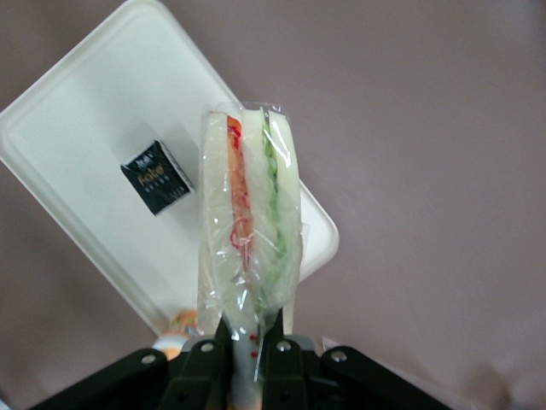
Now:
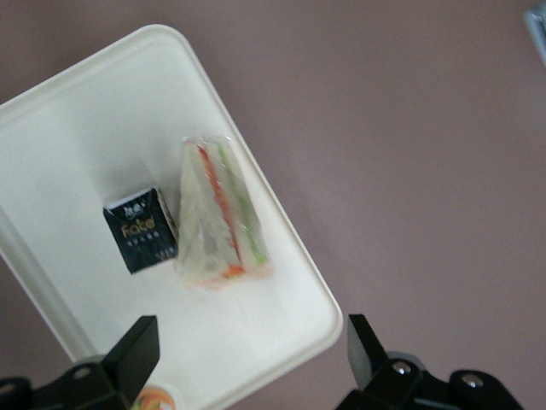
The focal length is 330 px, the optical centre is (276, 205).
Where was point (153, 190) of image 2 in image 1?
[156, 142]
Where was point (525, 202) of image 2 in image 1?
[498, 106]
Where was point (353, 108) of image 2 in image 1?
[322, 43]
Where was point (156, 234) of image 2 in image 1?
[166, 178]
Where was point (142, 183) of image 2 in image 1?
[148, 139]
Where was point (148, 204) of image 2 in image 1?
[155, 154]
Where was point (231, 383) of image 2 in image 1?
hidden
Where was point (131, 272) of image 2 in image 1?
[154, 214]
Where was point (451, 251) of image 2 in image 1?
[432, 162]
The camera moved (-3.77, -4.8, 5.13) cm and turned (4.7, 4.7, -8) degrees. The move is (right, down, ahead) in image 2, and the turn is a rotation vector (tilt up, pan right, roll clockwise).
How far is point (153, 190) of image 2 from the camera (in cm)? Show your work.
Same point in image 1: (156, 142)
Lens distortion: small
With the camera's turn undone = (156, 142) rotated by (-4.7, -4.7, 8) degrees = (135, 150)
Parallax in y = 150 - 190 = -40 px
Pixels from centre = 150 - 205 = -55 px
Depth = (focal length * move down - pixels from centre * move ahead) / parallax = (330 * (-4.8) - (-55) * 5.13) / (-40) = (-1584 - (-282.15)) / (-40) = -1301.85 / (-40) = 32.5 cm
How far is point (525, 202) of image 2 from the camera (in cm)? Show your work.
Same point in image 1: (498, 106)
Lens distortion: small
With the camera's turn undone = (498, 106) rotated by (-4.7, -4.7, 8) degrees = (466, 167)
Parallax in x = 466 - 525 = -59 px
Pixels from centre = 466 - 276 = 190 px
Depth = (focal length * move right - pixels from centre * move ahead) / parallax = (330 * (-3.77) - 190 * 5.13) / (-59) = (-1244.1 - 974.7) / (-59) = -2218.8 / (-59) = 37.6 cm
